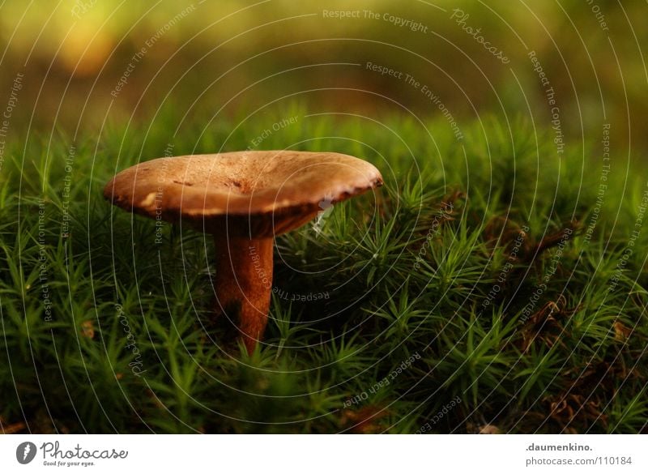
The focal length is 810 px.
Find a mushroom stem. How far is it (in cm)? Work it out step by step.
Pixel: (244, 284)
Opposite edges: (240, 237), (249, 352)
Apparent size = sqrt((249 - 240)**2 + (352 - 237)**2) = 115 px
Real size ~ 3.1 cm
Distance from the camera = focal length * real size / apparent size = 810 * 3.1 / 115 = 21.8 cm
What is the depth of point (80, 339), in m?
0.197
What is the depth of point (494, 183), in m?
0.265
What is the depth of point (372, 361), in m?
0.211
